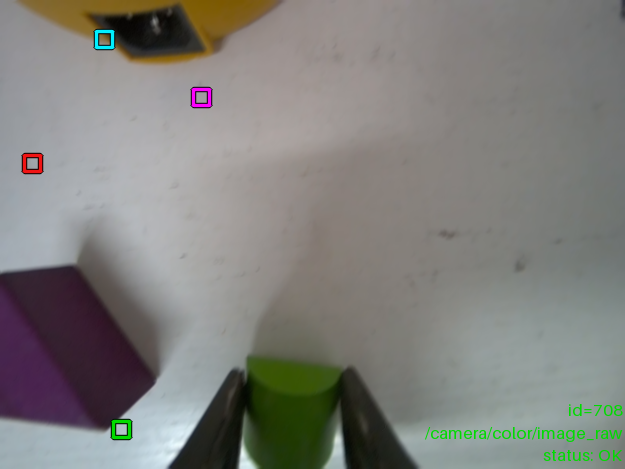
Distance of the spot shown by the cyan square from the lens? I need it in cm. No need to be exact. Roughly 9 centimeters.
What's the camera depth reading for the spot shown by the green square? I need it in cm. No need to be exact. The depth is 10 centimeters.
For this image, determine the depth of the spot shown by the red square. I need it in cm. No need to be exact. About 10 centimeters.
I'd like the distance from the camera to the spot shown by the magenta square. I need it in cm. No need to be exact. 10 centimeters or so.
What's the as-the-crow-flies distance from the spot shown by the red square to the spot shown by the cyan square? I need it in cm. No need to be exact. About 6 centimeters, straight-line.
